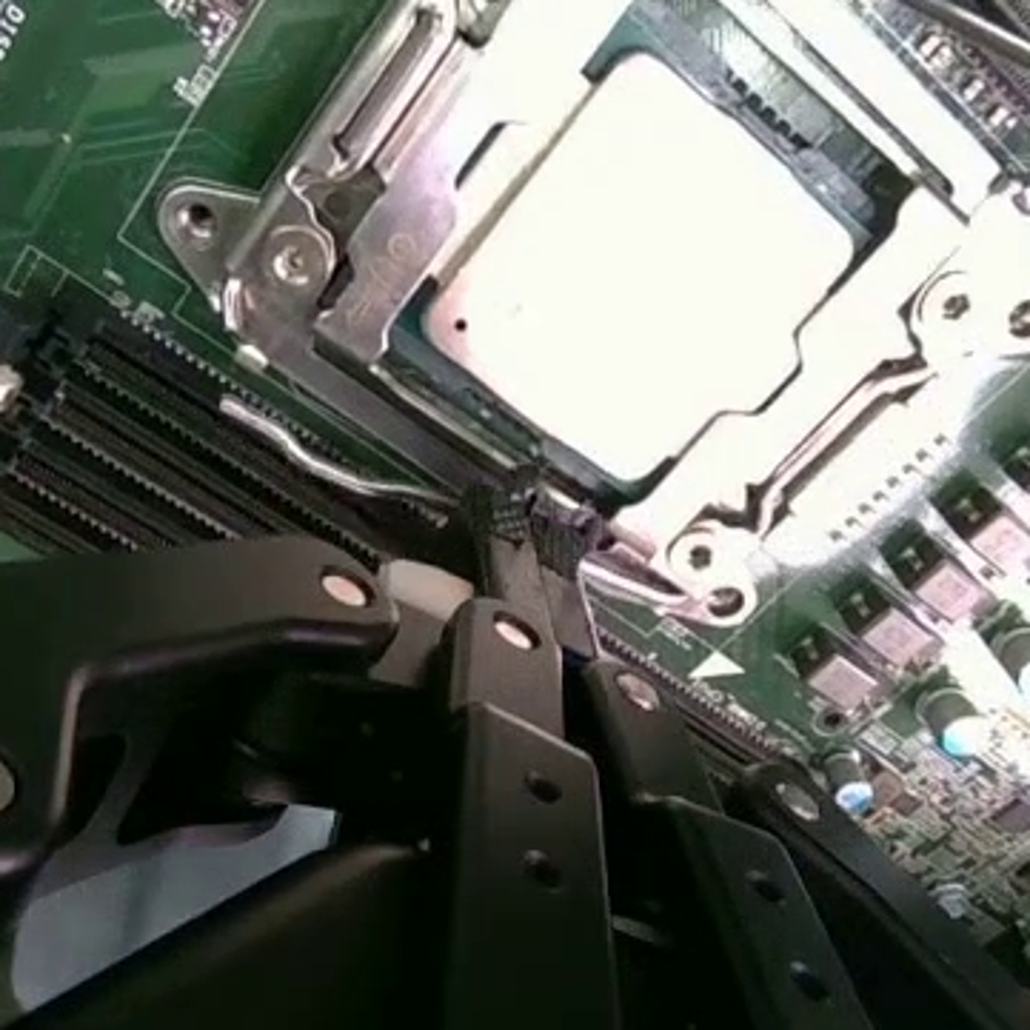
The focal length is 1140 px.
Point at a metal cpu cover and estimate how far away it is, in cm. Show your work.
Pixel: (612, 309)
Opposite edges: (540, 425), (761, 142)
Size in the image = sqrt((761 - 540)^2 + (425 - 142)^2) = 359 px
Real size: about 4.2 cm
Depth = focal length * real size / size in the image = 1140 * 4.2 / 359 = 13.3 cm
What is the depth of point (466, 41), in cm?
12.6
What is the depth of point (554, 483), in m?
0.159
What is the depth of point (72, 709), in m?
0.083
